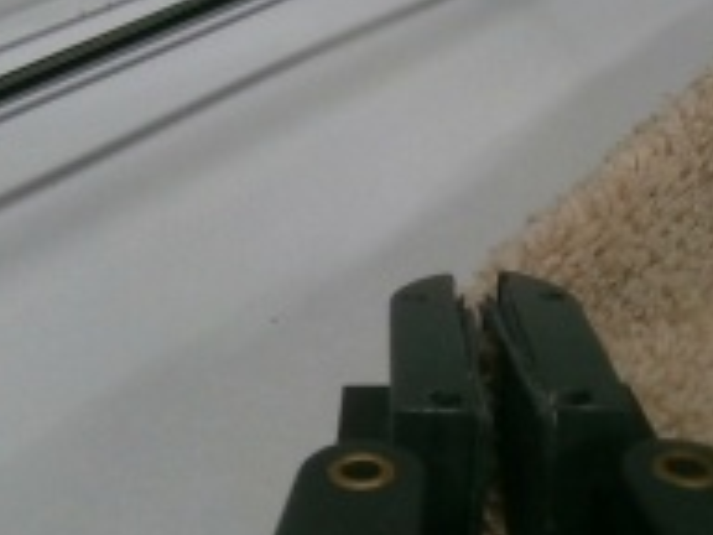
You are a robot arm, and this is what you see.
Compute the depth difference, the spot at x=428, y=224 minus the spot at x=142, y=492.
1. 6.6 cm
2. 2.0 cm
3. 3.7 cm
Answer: 3
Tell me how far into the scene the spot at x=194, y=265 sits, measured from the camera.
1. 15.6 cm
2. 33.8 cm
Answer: 1
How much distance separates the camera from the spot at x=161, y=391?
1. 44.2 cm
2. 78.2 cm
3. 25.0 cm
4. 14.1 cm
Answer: 4
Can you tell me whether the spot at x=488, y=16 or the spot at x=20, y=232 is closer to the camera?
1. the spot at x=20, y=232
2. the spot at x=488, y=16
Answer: 1
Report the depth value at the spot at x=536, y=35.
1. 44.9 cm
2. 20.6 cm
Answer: 2
